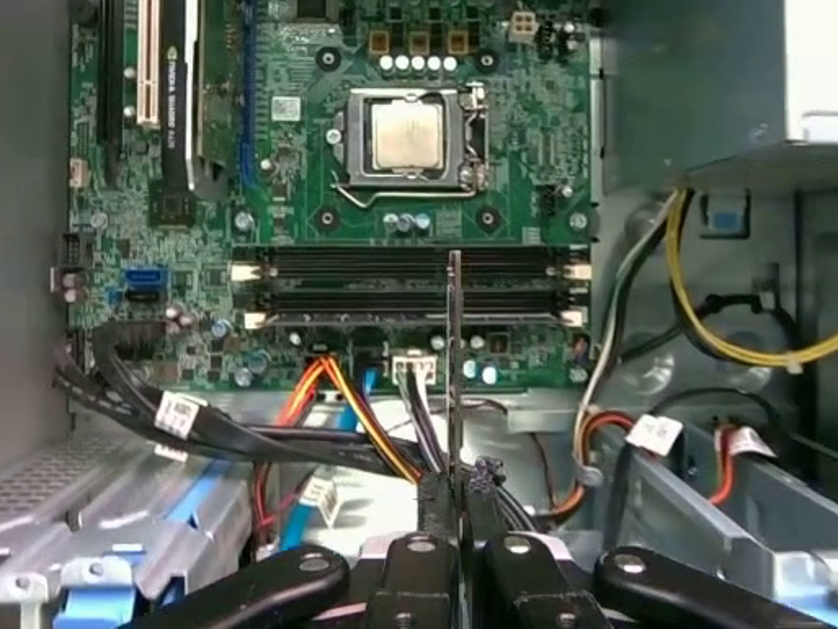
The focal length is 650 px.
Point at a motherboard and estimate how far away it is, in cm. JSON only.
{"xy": [332, 77], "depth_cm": 30.5}
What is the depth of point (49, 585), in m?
0.157
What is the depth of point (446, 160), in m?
0.301
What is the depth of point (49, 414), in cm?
28.6
